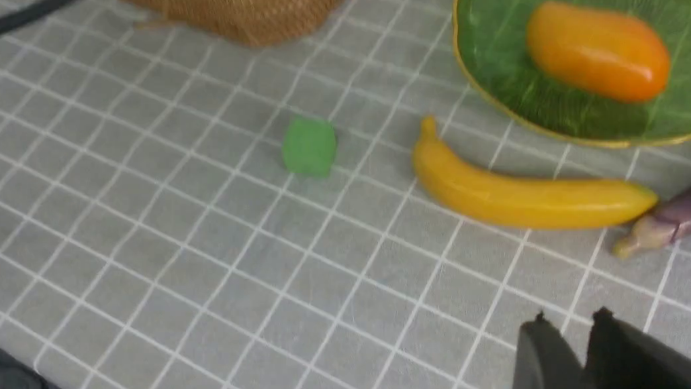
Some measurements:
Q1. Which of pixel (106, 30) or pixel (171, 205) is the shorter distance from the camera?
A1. pixel (171, 205)

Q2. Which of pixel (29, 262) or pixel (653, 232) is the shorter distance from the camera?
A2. pixel (653, 232)

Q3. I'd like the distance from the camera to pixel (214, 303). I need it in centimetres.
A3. 46 centimetres

